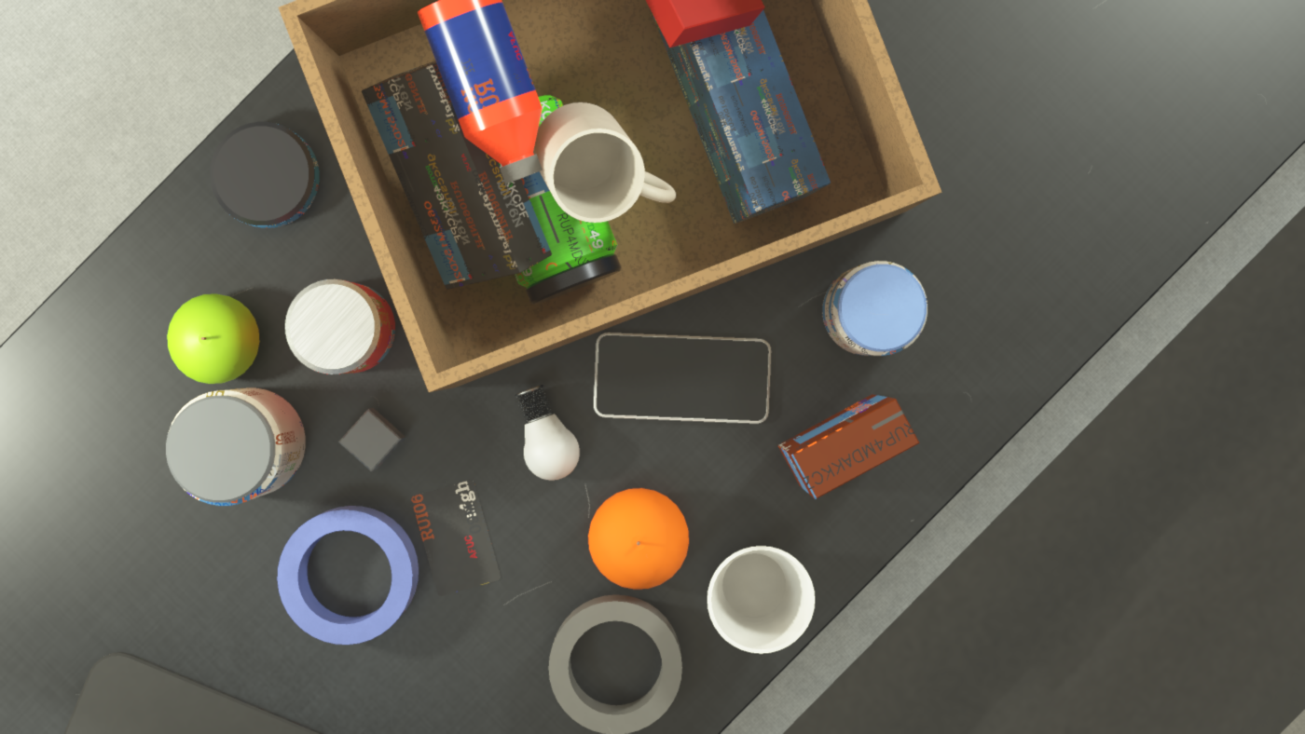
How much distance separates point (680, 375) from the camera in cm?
180.1

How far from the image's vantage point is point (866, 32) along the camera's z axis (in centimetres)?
158.8

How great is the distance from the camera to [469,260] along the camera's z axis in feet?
5.678

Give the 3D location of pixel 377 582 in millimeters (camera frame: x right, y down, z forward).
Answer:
(-227, 179, 1810)

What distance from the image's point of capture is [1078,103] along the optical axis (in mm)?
1808

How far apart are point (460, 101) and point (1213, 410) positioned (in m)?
0.906

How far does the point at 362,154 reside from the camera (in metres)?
1.673

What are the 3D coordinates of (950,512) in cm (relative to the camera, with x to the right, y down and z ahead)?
(35.8, 17.5, 262.9)

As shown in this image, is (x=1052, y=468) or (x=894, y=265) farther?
(x=1052, y=468)

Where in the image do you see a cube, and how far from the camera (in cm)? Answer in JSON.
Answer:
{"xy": [372, 439], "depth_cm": 177.3}

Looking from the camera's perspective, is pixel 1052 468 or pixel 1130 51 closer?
pixel 1130 51

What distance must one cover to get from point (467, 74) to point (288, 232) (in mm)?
268

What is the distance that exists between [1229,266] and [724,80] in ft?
3.646

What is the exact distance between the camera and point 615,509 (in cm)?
174.7

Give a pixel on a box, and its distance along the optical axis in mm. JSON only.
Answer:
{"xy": [848, 444], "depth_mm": 1636}

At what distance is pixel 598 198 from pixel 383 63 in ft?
0.800

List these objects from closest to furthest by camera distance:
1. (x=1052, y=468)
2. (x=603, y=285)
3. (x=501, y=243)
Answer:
(x=501, y=243) → (x=603, y=285) → (x=1052, y=468)

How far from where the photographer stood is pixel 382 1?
1655 mm

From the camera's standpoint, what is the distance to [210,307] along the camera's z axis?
1748 mm
